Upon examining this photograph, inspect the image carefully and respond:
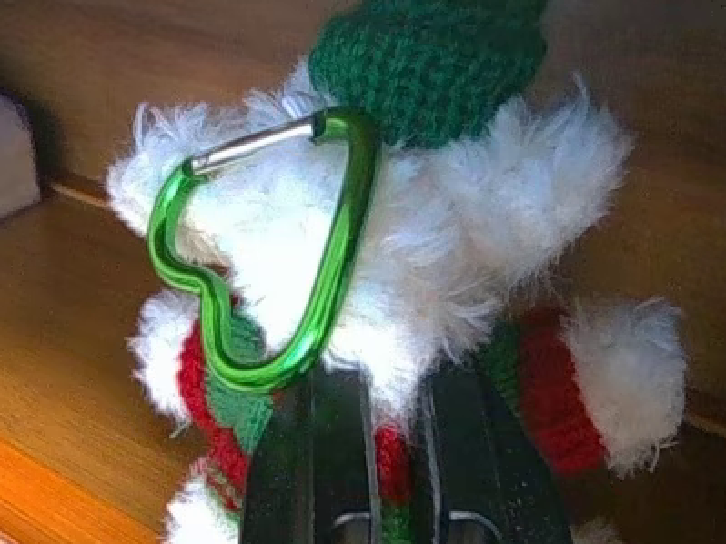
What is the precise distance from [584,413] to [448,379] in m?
0.03

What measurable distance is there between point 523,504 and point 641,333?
4.4 centimetres

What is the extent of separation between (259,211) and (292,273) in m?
0.01

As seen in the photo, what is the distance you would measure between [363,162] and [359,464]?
0.04 m

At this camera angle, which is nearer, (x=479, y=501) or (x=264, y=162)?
(x=479, y=501)

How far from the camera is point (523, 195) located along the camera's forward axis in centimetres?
9.7

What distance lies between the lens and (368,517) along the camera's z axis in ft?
0.24

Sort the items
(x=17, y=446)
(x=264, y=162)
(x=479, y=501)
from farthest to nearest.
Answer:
(x=17, y=446) → (x=264, y=162) → (x=479, y=501)

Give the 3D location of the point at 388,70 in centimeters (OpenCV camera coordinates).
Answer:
(0.3, -2.6, 9.5)

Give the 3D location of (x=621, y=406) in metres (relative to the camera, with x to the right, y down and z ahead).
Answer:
(0.039, 0.020, 0.109)

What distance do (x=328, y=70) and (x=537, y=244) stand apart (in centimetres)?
3.7

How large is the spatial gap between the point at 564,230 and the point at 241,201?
4.4 centimetres

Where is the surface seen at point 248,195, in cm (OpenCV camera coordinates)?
(-1.5, -1.0, 9.6)

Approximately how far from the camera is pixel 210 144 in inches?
4.03

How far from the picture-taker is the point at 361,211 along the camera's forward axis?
0.290 feet

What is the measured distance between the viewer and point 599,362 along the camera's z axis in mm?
107

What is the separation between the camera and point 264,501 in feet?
0.24

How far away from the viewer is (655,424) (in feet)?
0.36

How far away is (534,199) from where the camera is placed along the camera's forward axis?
3.81 inches

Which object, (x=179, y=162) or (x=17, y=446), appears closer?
(x=179, y=162)

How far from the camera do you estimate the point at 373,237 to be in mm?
89

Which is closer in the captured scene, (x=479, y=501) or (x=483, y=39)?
(x=479, y=501)

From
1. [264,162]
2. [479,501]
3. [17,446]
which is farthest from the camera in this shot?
[17,446]
